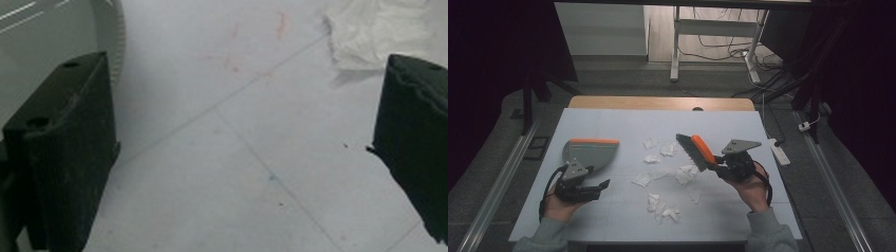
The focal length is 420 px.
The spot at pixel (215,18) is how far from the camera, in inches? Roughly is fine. About 9 in
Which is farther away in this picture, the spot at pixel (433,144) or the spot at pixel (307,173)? The spot at pixel (307,173)
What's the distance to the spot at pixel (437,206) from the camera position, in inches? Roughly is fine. About 3 in
